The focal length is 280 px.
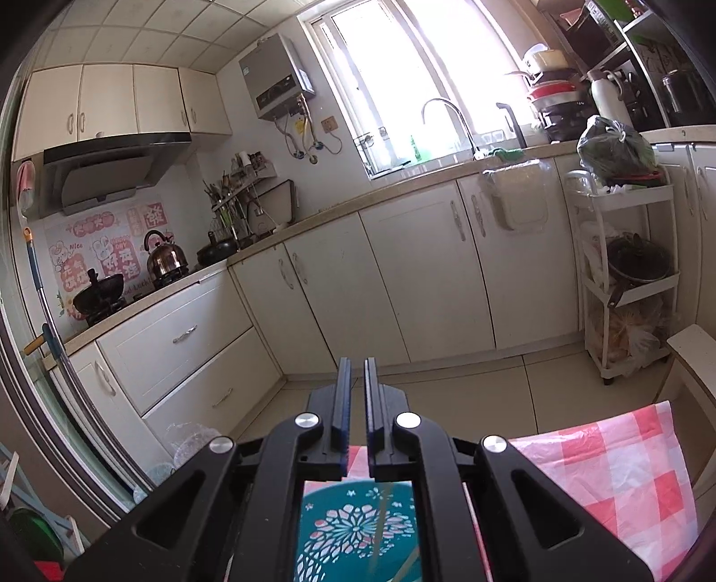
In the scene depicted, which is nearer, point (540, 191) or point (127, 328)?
point (540, 191)

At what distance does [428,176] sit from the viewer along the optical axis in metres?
0.841

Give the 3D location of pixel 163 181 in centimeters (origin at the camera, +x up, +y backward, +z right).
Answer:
(82.4, -143.1, -135.4)

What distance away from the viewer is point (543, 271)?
81.3 cm

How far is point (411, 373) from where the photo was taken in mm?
1197

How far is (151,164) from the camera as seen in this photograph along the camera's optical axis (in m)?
1.097

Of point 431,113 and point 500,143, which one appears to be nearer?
point 500,143

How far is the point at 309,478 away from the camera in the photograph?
0.069 metres

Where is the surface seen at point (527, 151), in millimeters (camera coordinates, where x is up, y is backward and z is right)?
(484, -677, 551)

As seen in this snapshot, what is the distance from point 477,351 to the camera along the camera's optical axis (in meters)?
1.034

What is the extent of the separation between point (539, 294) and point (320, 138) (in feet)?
4.561

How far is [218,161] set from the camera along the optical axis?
1.631 m

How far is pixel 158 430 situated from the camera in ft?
2.518

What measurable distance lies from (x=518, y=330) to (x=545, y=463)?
0.829 meters

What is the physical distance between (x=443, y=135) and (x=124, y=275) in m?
1.949

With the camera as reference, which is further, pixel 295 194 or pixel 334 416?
pixel 295 194

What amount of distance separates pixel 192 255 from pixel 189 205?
477mm

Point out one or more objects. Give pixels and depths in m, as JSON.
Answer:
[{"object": "thin pale stick", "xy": [379, 528], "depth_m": 0.143}]
